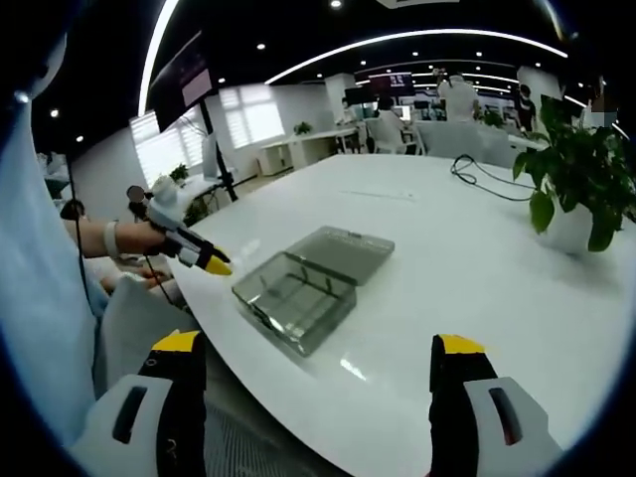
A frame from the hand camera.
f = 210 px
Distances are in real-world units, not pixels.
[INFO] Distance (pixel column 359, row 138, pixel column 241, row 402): 4270 mm
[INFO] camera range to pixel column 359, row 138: 3718 mm
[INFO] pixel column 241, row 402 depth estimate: 202 mm
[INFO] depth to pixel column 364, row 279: 280 mm
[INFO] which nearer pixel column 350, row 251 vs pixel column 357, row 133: pixel column 350, row 251
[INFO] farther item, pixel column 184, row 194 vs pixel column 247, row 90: pixel column 247, row 90
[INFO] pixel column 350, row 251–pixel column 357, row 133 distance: 4062 mm
